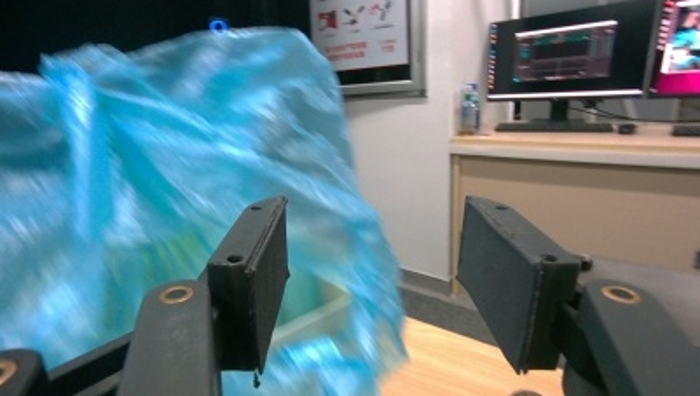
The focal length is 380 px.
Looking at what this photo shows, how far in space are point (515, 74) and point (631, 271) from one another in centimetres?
108.9

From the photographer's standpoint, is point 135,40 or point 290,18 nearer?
point 135,40

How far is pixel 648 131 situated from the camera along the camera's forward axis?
1382 mm

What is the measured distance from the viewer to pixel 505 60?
68.19 inches

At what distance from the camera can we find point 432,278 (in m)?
1.798

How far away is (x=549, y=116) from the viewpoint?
71.26 inches

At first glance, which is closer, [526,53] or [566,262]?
[566,262]

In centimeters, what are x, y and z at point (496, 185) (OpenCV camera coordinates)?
(58.4, -4.9, 152.0)

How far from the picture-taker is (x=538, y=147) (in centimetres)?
136.4

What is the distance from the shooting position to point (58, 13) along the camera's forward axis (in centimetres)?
114.3

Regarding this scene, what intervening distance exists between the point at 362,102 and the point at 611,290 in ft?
5.778

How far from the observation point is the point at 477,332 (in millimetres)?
1510

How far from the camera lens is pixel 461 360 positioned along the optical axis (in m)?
0.537

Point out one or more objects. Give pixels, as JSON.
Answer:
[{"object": "bag", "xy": [149, 192]}]

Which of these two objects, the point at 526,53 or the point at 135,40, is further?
the point at 526,53

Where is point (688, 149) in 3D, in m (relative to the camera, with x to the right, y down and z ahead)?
(1.014, -0.146, 1.149)

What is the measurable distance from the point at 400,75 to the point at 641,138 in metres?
0.891

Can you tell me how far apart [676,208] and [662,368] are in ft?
4.925
